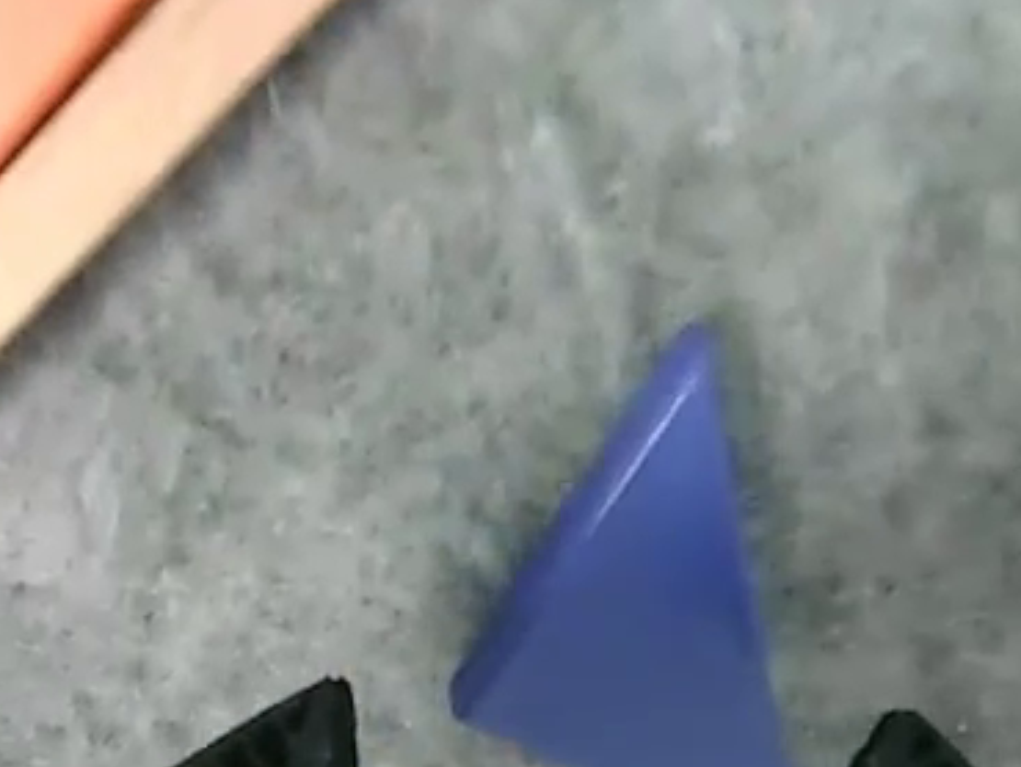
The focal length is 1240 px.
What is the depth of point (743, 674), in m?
0.14
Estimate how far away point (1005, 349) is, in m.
0.13
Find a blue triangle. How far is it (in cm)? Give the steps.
Position in the image: (636, 611)
Endpoints: (474, 644), (750, 593)
Apparent size = √((750 − 474)² + (644 − 593)²) = 281 px
Real size ≈ 3.1 cm
Distance = focal length × real size ÷ apparent size = 1240 × 3.1 ÷ 281 = 13.7 cm
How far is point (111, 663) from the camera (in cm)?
14.2
